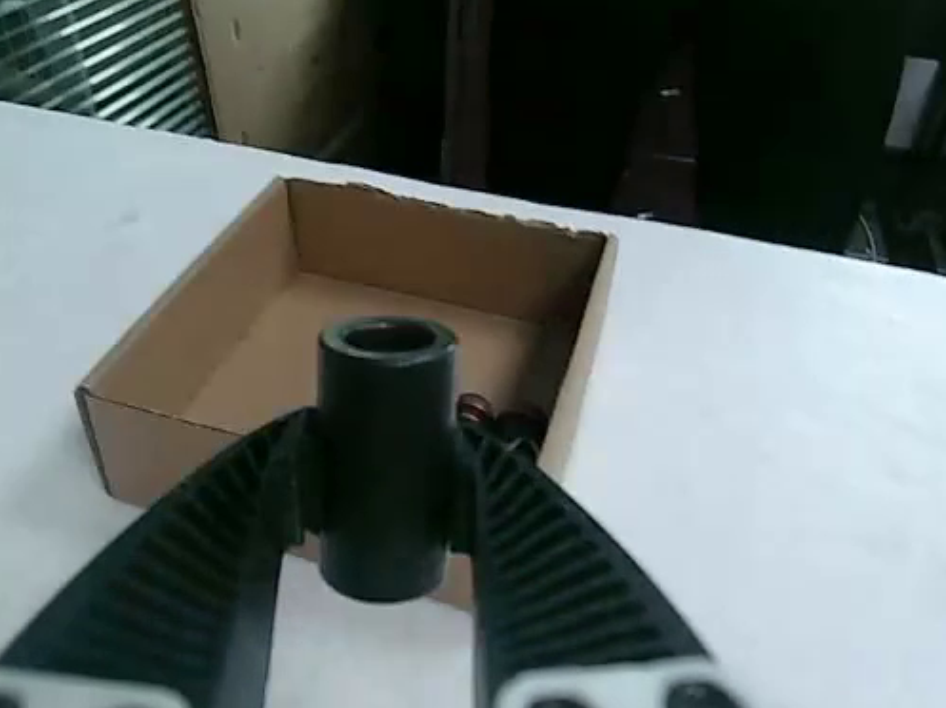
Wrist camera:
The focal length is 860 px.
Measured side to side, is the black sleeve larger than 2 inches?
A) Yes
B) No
B
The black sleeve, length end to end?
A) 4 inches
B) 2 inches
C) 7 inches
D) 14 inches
B
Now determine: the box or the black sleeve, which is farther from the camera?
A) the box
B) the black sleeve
A
